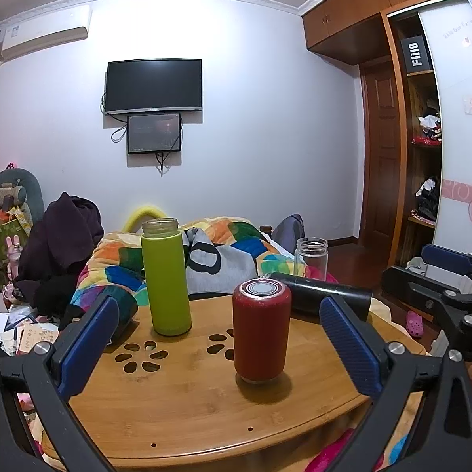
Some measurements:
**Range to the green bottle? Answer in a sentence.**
The distance between the camera and the green bottle comes out to 34.0 centimeters.

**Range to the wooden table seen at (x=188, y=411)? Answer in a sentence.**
The distance between the camera and the wooden table comes out to 21.0 centimeters.

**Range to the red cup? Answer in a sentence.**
The distance between the camera and the red cup comes out to 21.9 centimeters.

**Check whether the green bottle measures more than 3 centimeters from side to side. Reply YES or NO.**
YES

